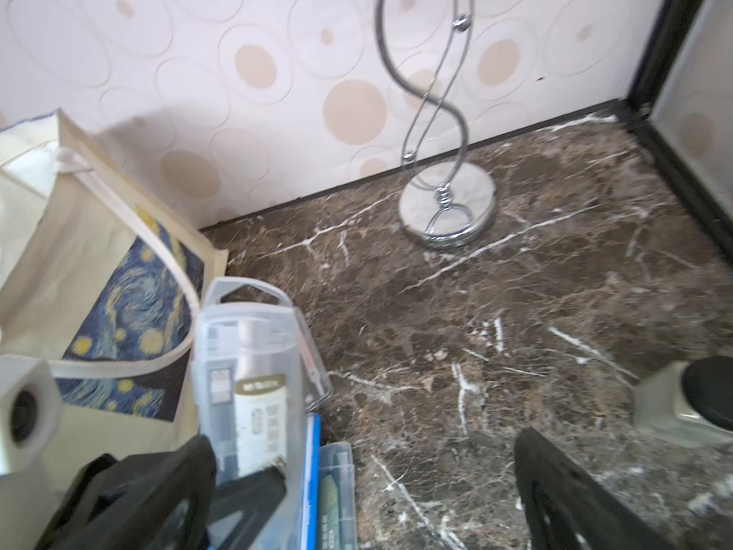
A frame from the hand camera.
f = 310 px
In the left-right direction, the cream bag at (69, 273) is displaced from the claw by 27.2 cm left.
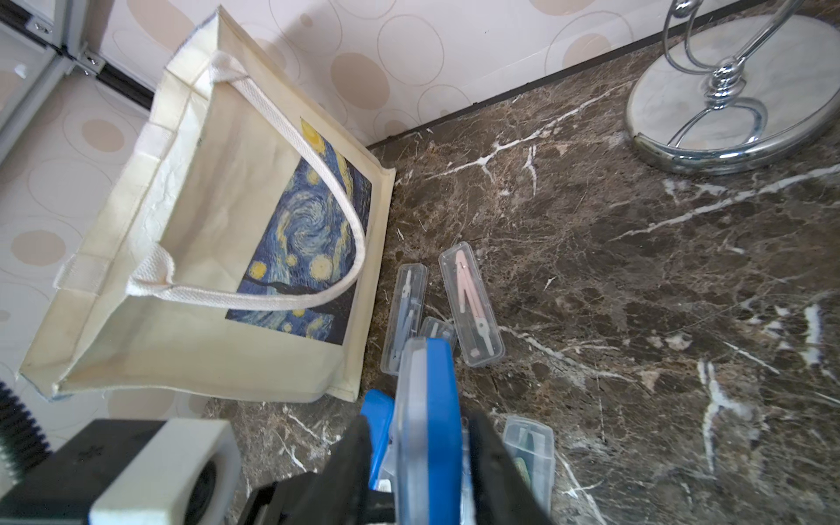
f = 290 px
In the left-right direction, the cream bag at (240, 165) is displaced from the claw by 15.6 cm left.
